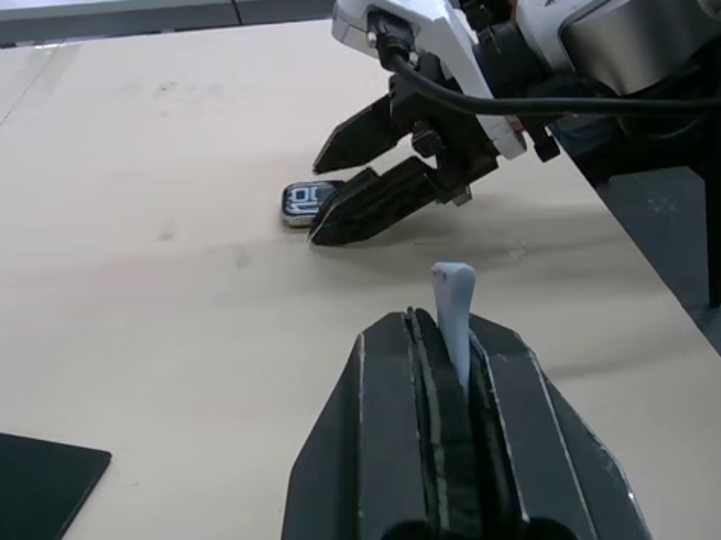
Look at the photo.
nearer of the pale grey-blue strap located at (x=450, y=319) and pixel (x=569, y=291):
pale grey-blue strap located at (x=450, y=319)
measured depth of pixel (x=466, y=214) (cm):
33
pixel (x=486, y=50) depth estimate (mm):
275
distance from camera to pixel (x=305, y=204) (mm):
329
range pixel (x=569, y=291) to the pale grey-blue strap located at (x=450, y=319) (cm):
22
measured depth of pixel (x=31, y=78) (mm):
543
